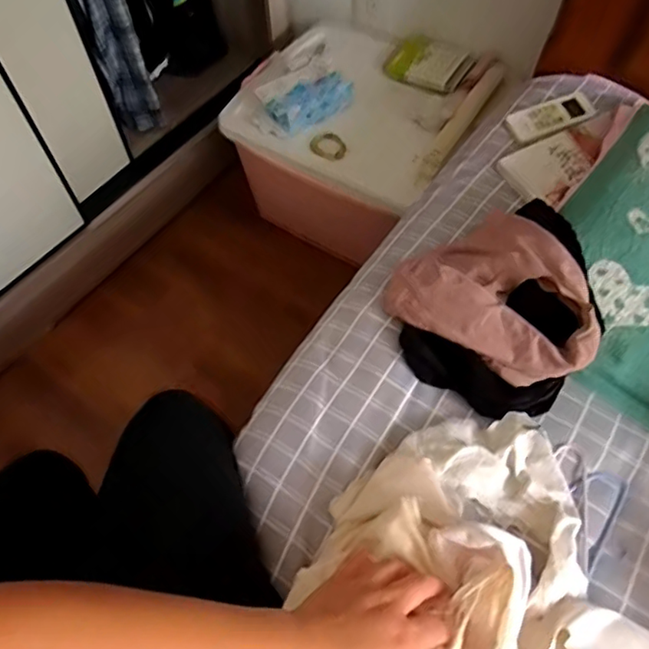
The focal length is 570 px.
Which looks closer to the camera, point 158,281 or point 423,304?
point 423,304

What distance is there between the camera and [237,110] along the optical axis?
1215mm

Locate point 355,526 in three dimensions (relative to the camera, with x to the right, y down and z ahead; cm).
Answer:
(3.0, 19.4, 55.0)

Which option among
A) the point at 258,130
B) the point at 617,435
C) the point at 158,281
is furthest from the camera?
the point at 158,281

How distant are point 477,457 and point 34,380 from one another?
0.982 m

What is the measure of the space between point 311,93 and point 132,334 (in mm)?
634

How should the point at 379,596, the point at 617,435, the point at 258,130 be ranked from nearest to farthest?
the point at 379,596
the point at 617,435
the point at 258,130

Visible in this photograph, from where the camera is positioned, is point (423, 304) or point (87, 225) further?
point (87, 225)

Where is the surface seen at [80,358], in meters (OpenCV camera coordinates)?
(-0.521, 0.073, 1.227)

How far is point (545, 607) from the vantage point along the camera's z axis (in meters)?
0.511

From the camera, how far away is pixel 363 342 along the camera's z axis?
699 millimetres

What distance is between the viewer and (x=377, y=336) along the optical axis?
2.302 ft

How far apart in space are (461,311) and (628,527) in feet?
0.927

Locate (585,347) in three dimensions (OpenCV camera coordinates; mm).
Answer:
(281, 24, 615)

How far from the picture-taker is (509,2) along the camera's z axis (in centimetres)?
124.2

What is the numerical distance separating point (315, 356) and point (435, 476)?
19.9 cm

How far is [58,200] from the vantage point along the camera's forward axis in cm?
122.6

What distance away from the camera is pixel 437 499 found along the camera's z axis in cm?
57.3

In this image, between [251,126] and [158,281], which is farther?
[158,281]

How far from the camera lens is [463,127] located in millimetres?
1116

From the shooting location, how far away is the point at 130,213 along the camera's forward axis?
1.298 meters

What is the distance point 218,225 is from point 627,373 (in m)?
0.988

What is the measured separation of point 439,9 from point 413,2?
0.199 feet
